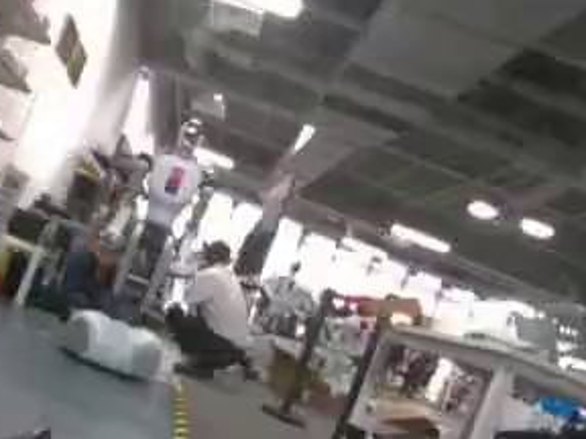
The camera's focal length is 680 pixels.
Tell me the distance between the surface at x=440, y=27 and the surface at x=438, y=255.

About 10.7 ft.

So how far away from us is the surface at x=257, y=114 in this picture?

About 27.0 ft.

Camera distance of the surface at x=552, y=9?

About 16.7 ft.

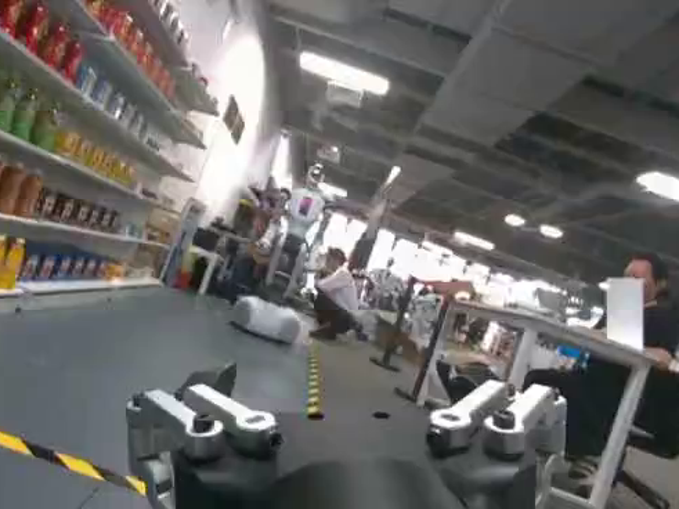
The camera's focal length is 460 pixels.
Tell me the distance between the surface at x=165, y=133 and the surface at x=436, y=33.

About 11.7 ft.

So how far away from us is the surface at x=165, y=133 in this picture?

About 13.1 ft.

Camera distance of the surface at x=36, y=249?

About 7.7 ft.

